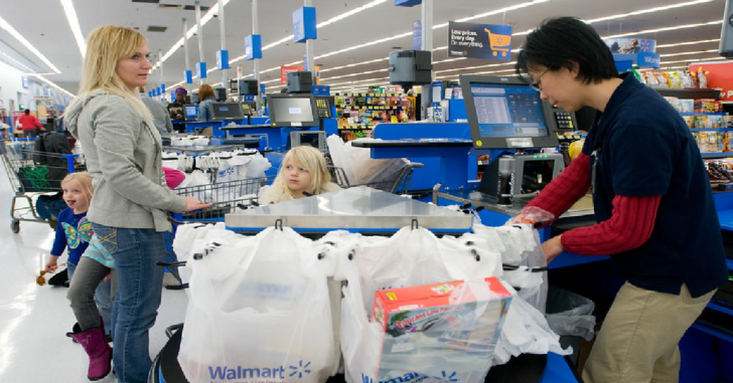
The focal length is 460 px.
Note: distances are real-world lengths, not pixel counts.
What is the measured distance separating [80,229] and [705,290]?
2913mm

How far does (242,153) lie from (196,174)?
466 millimetres

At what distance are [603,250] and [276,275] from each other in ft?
2.99

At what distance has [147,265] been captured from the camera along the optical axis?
189cm

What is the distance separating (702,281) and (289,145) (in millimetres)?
3962

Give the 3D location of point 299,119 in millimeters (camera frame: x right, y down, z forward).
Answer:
(-705, -763, 4824)

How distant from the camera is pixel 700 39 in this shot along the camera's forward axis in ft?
49.0

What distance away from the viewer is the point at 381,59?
21.0 metres

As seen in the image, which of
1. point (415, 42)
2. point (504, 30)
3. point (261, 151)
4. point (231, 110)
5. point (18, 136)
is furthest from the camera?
point (18, 136)

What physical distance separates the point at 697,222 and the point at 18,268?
5.14 m

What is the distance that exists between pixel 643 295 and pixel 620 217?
1.01 feet

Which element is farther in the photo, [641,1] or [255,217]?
[641,1]

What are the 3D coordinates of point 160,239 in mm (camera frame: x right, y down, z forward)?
(-872, 205, 1941)

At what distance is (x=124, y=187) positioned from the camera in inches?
68.0

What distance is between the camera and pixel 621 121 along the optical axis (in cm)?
120

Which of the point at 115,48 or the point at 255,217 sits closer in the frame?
the point at 255,217

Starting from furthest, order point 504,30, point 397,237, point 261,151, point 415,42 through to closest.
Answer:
point 504,30, point 261,151, point 415,42, point 397,237

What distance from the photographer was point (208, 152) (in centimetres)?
395

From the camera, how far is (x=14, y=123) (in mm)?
19719

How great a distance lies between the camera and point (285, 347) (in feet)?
3.34

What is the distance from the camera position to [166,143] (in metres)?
5.28

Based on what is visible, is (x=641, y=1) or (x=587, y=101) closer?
(x=587, y=101)

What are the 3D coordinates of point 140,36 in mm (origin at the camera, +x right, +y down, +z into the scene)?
(-941, -646, 1908)
